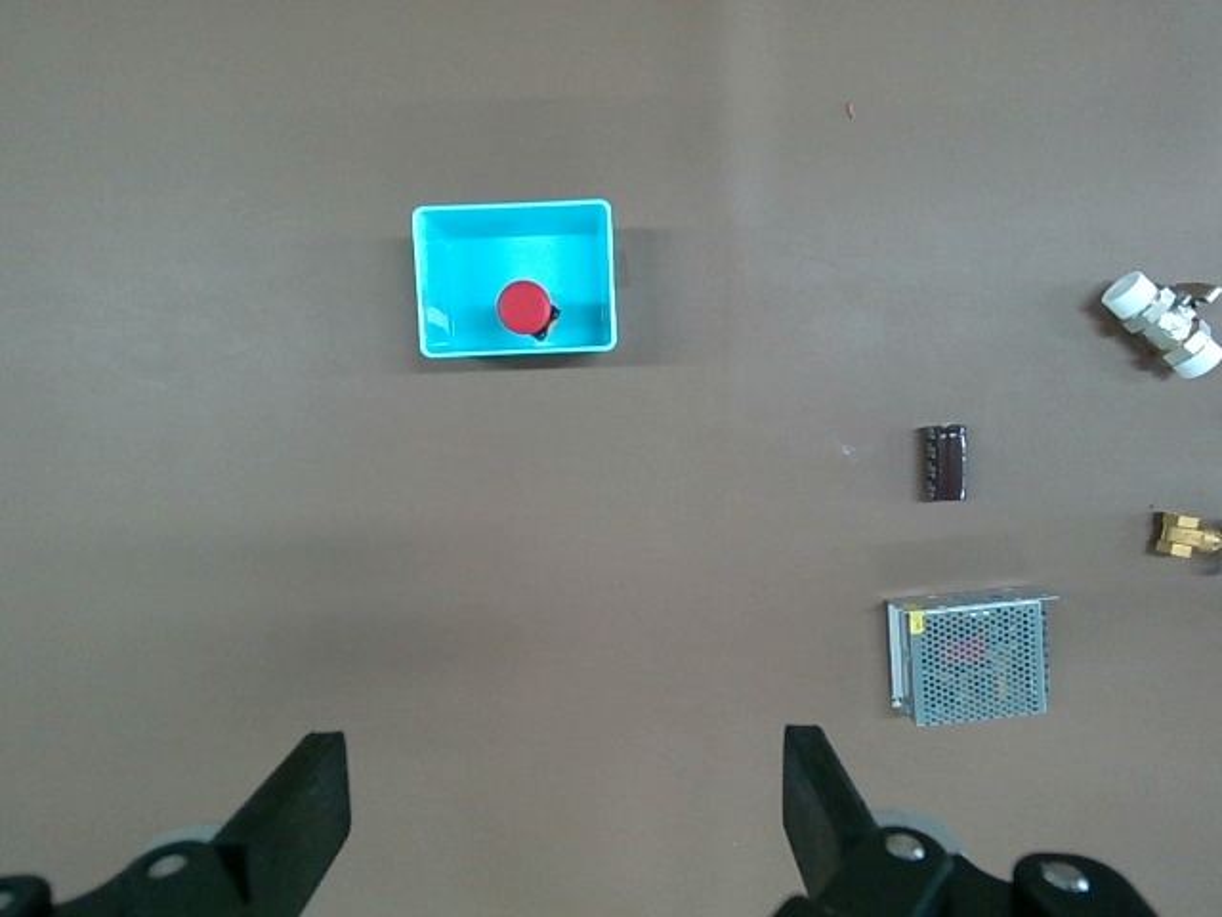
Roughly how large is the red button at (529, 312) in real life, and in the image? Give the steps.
Real size ≈ 4.1 cm
Edges: (505, 288), (546, 329)
Size in the image = √((546 - 505)² + (329 - 288)²) = 58 px
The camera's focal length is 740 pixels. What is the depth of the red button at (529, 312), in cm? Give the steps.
Depth = focal length · real size / size in the image = 740 · 4.1 / 58 = 52.3 cm
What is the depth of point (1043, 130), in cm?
59.6
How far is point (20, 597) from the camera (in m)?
0.63
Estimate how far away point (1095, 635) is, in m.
0.64
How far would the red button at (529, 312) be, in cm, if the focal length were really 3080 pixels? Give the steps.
Depth = focal length · real size / size in the image = 3080 · 4.1 / 58 = 217.7 cm
